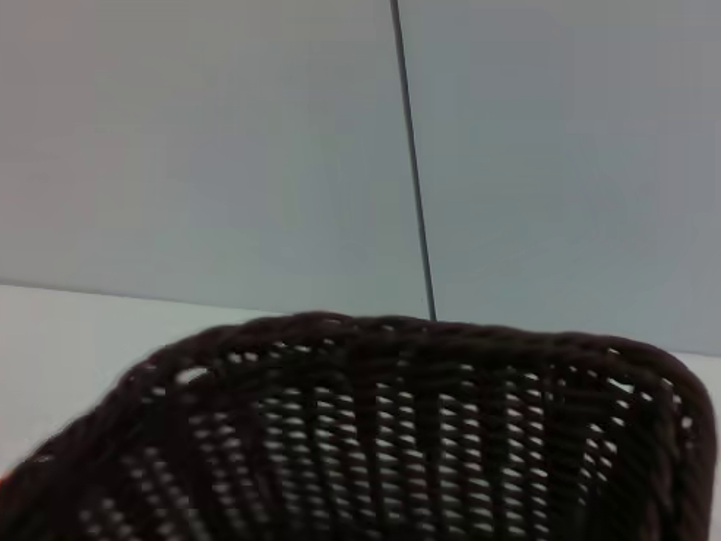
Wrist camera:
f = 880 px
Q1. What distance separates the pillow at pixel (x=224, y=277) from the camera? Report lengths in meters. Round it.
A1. can't see any pillow

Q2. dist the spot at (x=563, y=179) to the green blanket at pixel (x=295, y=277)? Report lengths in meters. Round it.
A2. not in view

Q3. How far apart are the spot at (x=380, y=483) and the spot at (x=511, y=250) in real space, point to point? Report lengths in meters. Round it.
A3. 0.14

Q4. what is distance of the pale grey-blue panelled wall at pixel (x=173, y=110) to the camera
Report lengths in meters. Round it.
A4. 0.48

